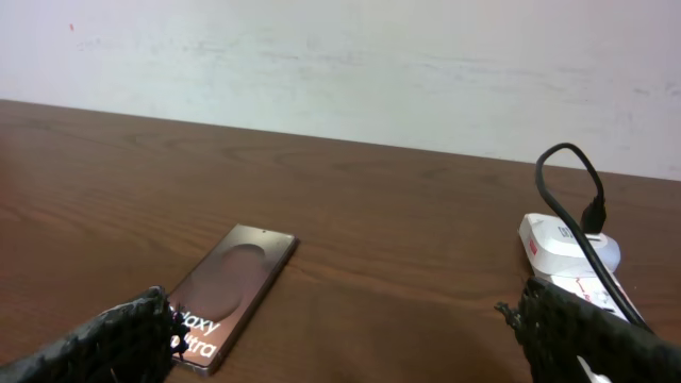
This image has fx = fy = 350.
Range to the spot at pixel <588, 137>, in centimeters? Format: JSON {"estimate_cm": 53.3}
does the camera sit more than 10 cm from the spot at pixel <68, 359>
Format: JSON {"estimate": false}
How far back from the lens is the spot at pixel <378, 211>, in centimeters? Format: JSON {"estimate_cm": 43.4}
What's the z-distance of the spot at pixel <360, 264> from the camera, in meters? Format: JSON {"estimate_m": 0.351}
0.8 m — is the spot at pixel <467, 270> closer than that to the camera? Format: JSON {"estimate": true}
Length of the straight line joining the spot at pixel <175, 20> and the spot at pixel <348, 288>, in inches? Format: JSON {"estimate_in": 21.6}
